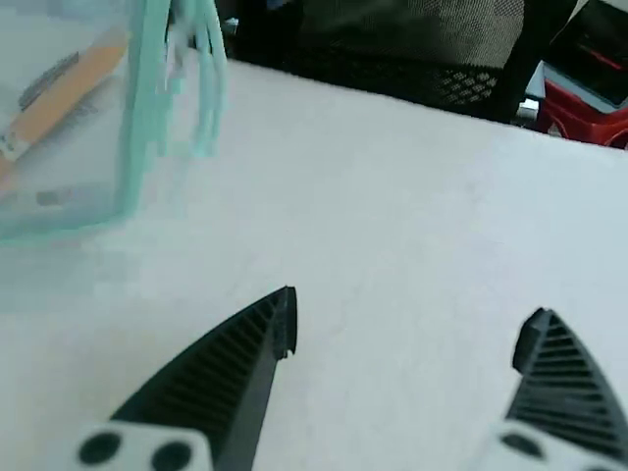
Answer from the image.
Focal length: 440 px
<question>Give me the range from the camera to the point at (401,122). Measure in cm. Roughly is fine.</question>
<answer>It's 41 centimeters away.</answer>
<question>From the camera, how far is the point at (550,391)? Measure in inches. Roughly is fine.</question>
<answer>4 inches from the camera.</answer>
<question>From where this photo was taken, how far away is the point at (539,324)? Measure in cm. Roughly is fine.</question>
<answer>11 centimeters from the camera.</answer>
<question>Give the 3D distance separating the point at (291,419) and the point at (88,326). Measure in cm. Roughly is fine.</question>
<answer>Around 13 centimeters, point to point.</answer>
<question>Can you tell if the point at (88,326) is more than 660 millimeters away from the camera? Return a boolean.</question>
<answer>False</answer>
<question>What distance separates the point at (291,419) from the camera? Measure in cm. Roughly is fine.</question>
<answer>It's 24 centimeters away.</answer>
